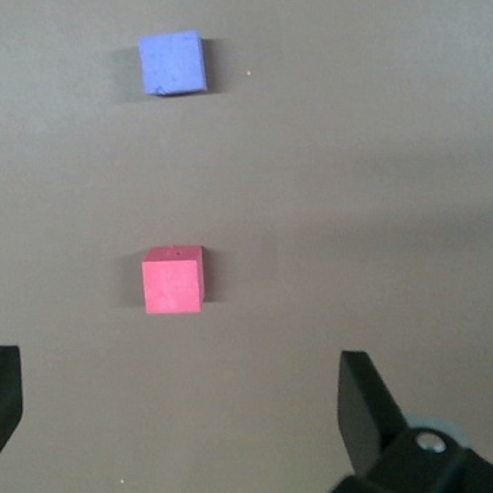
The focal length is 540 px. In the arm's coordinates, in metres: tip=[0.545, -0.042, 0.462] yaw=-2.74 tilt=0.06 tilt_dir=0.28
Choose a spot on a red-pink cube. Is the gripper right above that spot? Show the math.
Red-pink cube: at (171, 268)
Spot straight below the gripper: (229, 197)
Offset right in the picture ≈ -0.061 m
Offset up in the picture ≈ -0.070 m
Picture right, in the arm's axes = (cos(yaw), sin(yaw)) = (cos(-2.74), sin(-2.74)) = (-0.920, -0.391)
Picture up, in the arm's axes = (-sin(yaw), cos(yaw)) = (0.391, -0.920)
Move = offset right × picture right + offset up × picture up = -0.061 × (-0.920, -0.391) + (-0.070) × (0.391, -0.920) = (0.029, 0.088) m
New position = tip + move = (0.545, -0.042) + (0.029, 0.088) = (0.574, 0.046) m
Length of the move = √(0.029² + 0.088²) = 0.093 m
Lined up (within 0.02 m)? 0.093 ≥ 0.02, so no
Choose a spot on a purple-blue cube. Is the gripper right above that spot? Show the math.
Purple-blue cube: at (171, 56)
Spot straight below the gripper: (229, 197)
Offset right in the picture ≈ -0.055 m
Offset up in the picture ≈ 0.155 m
Picture right, in the arm's axes = (cos(yaw), sin(yaw)) = (cos(-2.74), sin(-2.74)) = (-0.920, -0.391)
Picture up, in the arm's axes = (-sin(yaw), cos(yaw)) = (0.391, -0.920)
Move = offset right × picture right + offset up × picture up = -0.055 × (-0.920, -0.391) + 0.155 × (0.391, -0.920) = (0.111, -0.121) m
New position = tip + move = (0.545, -0.042) + (0.111, -0.121) = (0.656, -0.163) m
Length of the move = √(0.111² + (-0.121)²) = 0.164 m
Lined up (within 0.02 m)? 0.164 ≥ 0.02, so no
